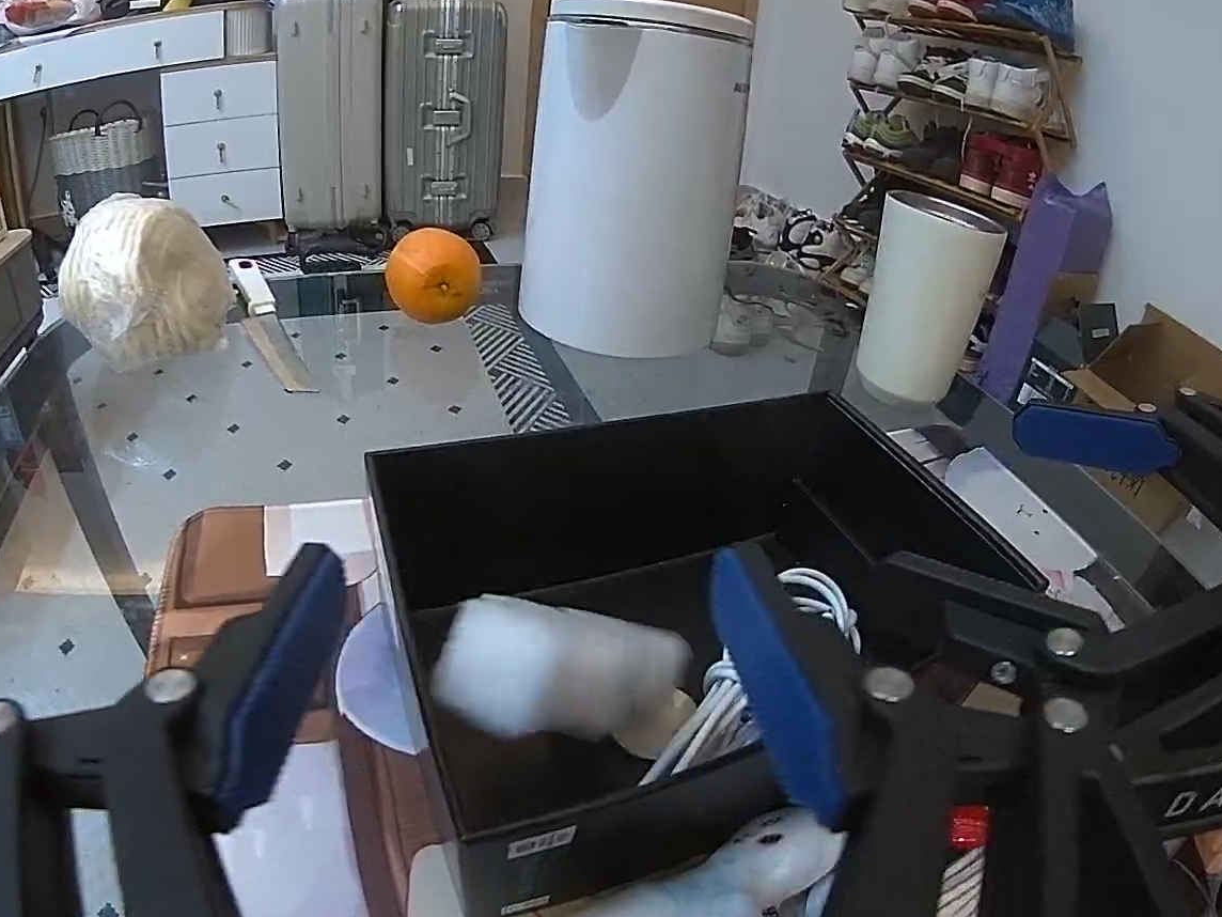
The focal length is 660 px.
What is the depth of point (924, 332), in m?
0.350
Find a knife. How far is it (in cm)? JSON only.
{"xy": [275, 338], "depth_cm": 40.5}
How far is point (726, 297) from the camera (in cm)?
52.8
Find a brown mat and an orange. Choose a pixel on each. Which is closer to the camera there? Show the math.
Brown mat: pixel (237, 578), depth ≈ 22.7 cm
Orange: pixel (432, 275), depth ≈ 40.4 cm
Compare the depths: 22.7 < 40.4
Answer: brown mat
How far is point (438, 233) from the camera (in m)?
0.423
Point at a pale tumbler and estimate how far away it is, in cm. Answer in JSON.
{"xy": [924, 295], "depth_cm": 34.1}
